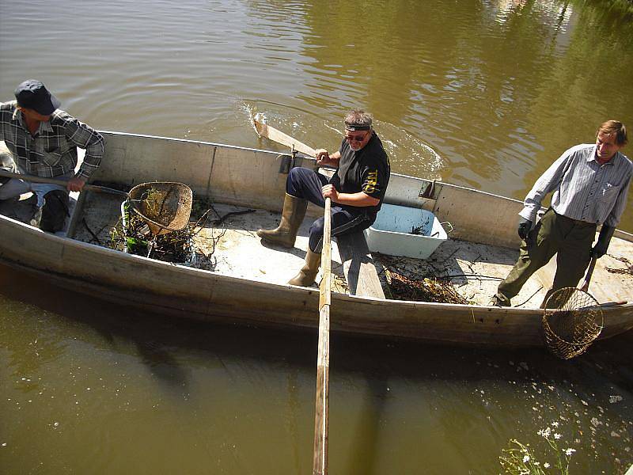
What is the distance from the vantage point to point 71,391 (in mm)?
3430

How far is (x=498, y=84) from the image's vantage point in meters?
11.0

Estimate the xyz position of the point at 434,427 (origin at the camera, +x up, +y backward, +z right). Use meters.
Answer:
(-1.57, -3.74, 0.98)

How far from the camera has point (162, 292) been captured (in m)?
3.94

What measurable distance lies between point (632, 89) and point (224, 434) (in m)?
13.4

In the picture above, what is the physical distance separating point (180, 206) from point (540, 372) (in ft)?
12.6

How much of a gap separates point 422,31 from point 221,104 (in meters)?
8.84

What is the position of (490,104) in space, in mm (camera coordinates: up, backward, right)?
(2896, -9898, 3795)

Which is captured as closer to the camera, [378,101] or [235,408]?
[235,408]

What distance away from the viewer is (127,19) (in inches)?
424

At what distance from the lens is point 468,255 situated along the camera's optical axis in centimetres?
528

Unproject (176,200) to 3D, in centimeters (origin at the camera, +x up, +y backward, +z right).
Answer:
(37, -454, -141)

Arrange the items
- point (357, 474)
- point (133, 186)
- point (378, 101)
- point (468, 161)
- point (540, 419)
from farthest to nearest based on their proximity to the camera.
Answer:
point (378, 101), point (468, 161), point (133, 186), point (540, 419), point (357, 474)

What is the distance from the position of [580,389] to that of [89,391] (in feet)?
14.1

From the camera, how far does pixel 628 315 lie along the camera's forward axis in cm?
437

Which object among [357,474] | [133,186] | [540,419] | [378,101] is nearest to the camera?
[357,474]

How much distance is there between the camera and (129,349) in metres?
3.80

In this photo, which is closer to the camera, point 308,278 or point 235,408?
point 235,408

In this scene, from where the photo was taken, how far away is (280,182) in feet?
17.2

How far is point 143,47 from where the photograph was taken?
31.6 feet

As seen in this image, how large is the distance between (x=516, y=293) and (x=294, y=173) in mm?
2440

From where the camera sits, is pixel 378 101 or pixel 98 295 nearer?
pixel 98 295

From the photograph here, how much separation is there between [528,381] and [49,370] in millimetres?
4137
